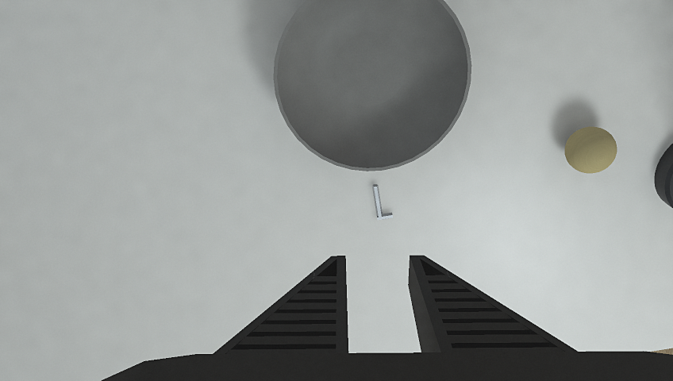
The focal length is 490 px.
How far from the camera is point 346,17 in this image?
1.363 feet

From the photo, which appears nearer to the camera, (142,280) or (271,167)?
(271,167)

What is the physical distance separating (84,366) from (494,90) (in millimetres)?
553

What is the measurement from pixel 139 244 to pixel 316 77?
0.846 ft

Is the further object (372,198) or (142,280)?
(142,280)

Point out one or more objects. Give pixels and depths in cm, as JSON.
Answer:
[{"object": "ball", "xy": [590, 150], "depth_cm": 43.4}, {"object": "bowl", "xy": [372, 79], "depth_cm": 44.2}, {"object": "hex key", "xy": [378, 204], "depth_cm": 49.3}]

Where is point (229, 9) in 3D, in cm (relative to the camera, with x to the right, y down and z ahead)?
(-9.1, -15.3, 42.0)

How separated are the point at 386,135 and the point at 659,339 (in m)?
0.420

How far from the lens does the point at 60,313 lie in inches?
21.82

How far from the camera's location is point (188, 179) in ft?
1.594

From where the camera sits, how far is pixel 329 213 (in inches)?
19.81

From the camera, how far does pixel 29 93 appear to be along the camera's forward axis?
44.8cm

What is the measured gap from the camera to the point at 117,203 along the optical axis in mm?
496

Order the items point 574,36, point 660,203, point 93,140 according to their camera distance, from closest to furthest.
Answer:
point 574,36 < point 93,140 < point 660,203

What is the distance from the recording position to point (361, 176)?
1.595ft

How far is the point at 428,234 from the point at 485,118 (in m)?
0.132

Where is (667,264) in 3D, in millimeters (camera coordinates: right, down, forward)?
(358, 80, 533)

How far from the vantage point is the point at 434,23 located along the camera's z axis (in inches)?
15.95
